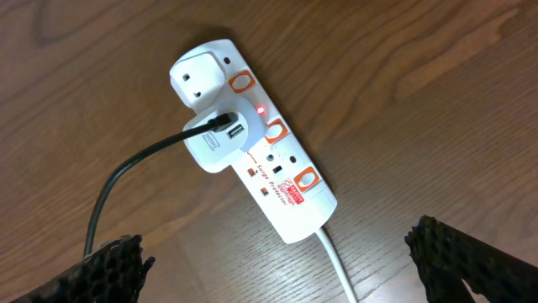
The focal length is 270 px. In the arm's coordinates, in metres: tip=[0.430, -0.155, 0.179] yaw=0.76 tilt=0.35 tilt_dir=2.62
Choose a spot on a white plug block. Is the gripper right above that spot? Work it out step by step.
White plug block: pixel (277, 172)
Going straight down, the gripper lands at: (285, 171)
Offset right in the image ≈ -0.007 m
Offset up in the image ≈ -0.002 m
Image right, in the arm's axes = (cos(yaw), sin(yaw)) = (cos(0.76), sin(0.76)) = (0.725, 0.689)
Image up, in the arm's axes = (-sin(yaw), cos(yaw)) = (-0.689, 0.725)
Move = offset right × image right + offset up × image up = -0.007 × (0.725, 0.689) + (-0.002) × (-0.689, 0.725) = (-0.004, -0.006) m
New position = tip + move = (0.430, -0.155) + (-0.004, -0.006) = (0.426, -0.161) m
Distance to move = √((-0.004)² + (-0.006)²) = 0.007 m
Lined up (within 0.02 m)? 0.007 < 0.02, so yes
